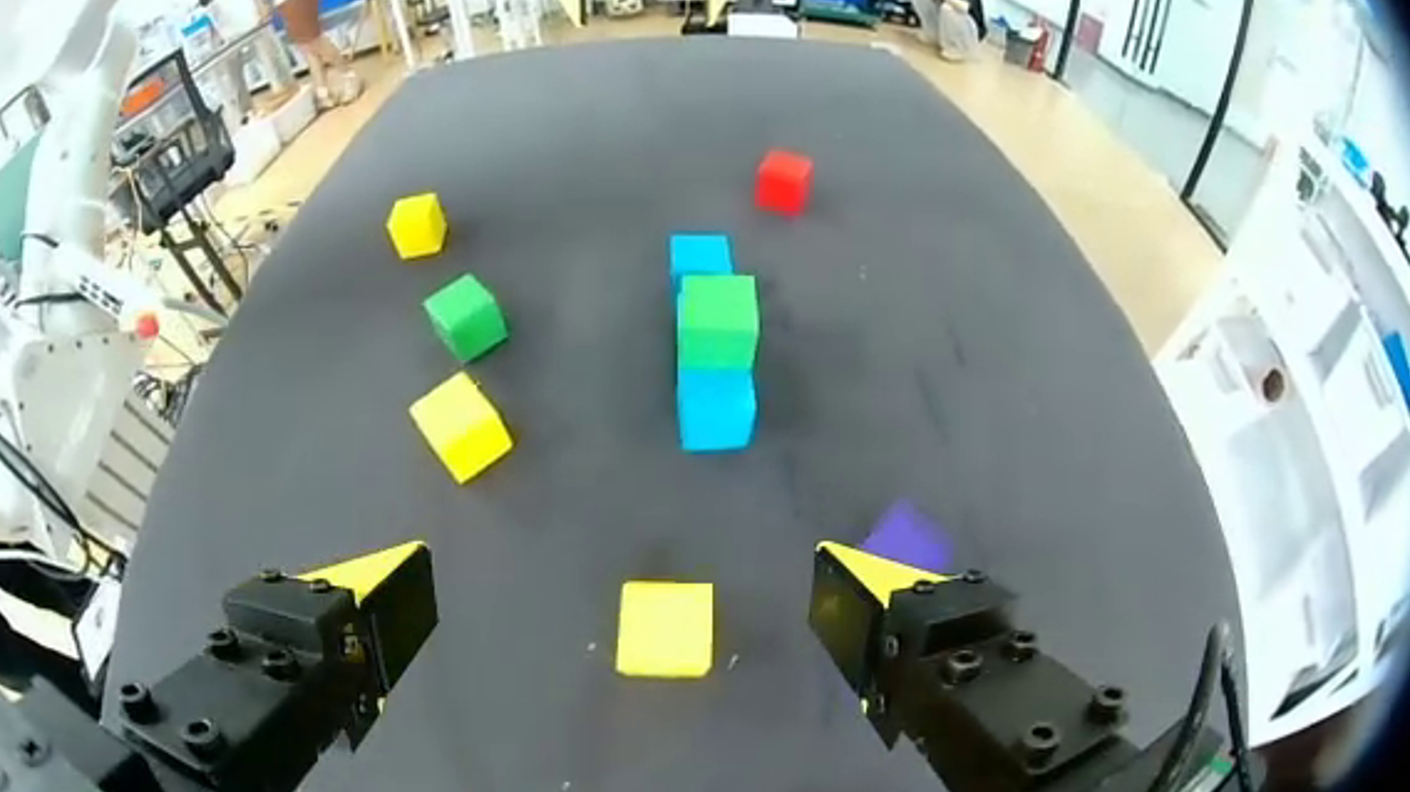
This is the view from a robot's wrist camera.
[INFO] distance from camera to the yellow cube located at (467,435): 8.3 in.
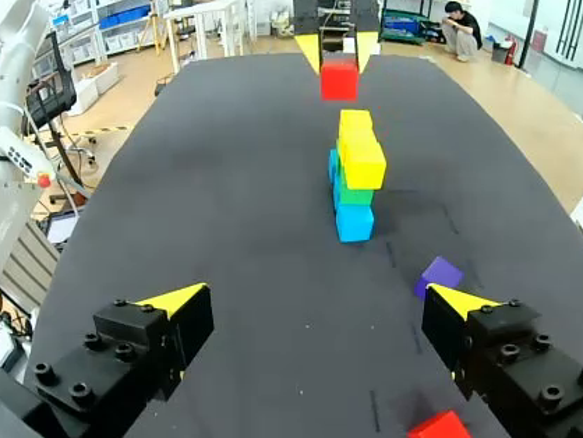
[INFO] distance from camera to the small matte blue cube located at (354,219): 10.9 in.
